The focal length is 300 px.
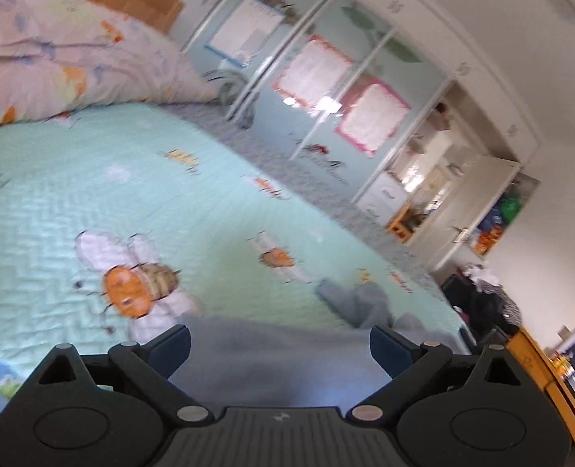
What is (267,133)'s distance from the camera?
253.6 cm

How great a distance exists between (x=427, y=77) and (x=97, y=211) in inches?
113.29

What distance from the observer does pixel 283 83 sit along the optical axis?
236.5 centimetres

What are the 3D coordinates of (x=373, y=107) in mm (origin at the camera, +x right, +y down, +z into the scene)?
(769, -1143, 2426)

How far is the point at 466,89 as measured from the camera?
227.7 cm

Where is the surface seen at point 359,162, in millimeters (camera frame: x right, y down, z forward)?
(663, -657, 2626)

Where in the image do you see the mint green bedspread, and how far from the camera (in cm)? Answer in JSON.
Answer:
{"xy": [78, 204], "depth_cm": 32.1}

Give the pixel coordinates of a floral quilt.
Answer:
(58, 53)

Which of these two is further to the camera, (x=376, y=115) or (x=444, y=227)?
(x=444, y=227)

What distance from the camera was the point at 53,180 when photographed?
0.317m

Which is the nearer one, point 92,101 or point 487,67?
point 92,101

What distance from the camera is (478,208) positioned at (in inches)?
107.53

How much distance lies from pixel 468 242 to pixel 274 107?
2423 millimetres

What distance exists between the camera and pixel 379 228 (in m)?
1.763

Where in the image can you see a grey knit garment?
(277, 356)

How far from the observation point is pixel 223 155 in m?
0.917

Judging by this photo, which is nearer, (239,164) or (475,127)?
(239,164)

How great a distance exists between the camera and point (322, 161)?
262.3 cm

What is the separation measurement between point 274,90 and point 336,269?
2151 mm

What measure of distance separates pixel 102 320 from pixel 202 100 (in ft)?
4.929
